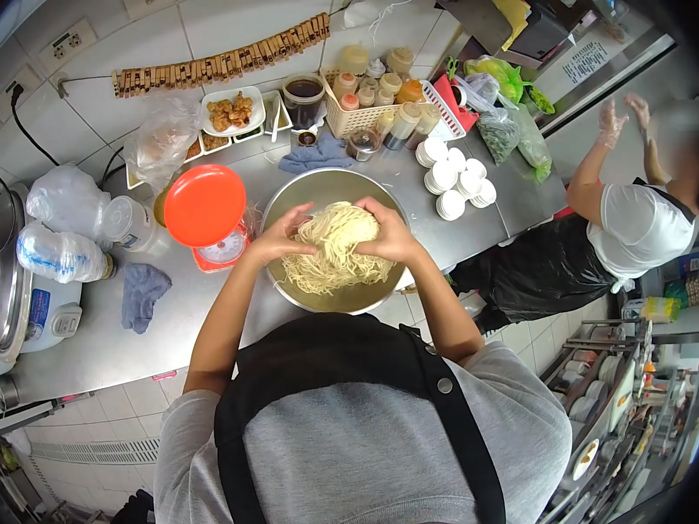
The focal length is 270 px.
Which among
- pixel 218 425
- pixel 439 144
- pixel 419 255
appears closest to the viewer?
pixel 218 425

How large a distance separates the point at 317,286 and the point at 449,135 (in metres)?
0.631

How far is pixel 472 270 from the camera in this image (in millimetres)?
1289

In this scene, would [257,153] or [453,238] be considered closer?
[257,153]

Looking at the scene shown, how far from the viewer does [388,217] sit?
16.19 inches

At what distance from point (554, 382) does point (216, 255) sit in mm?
2139

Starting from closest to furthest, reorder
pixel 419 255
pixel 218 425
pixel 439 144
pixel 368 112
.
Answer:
pixel 218 425 < pixel 419 255 < pixel 368 112 < pixel 439 144

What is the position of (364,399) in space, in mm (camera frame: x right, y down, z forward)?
(15, 124, 219)

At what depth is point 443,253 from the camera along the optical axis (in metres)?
0.702

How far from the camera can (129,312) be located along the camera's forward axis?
0.475 meters

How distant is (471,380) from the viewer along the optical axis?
238 mm

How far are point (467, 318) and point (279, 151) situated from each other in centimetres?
58.5

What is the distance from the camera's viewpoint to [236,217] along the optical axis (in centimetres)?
44.9

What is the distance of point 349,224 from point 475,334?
0.266 metres

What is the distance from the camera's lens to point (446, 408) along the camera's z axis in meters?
0.195

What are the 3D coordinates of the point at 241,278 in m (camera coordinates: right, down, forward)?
(-0.167, 0.025, 0.394)

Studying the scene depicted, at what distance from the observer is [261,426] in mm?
185

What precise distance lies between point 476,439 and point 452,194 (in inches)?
24.20

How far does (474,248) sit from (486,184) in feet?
0.617

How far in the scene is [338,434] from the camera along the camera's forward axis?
174mm

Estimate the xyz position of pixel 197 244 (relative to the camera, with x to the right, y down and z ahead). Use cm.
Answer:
(-28.3, -3.3, 44.5)

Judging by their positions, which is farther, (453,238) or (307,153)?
(453,238)

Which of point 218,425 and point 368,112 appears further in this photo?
point 368,112
